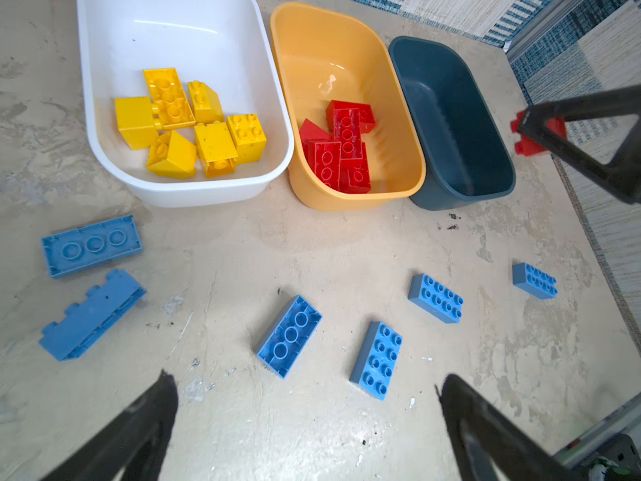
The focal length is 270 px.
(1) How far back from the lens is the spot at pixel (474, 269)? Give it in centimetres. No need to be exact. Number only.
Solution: 39
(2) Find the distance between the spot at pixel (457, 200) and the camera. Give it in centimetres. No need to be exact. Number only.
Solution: 34
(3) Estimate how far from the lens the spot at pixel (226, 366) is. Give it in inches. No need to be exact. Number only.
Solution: 9
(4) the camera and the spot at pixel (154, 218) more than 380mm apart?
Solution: Nope
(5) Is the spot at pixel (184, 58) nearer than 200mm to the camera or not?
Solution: Nope
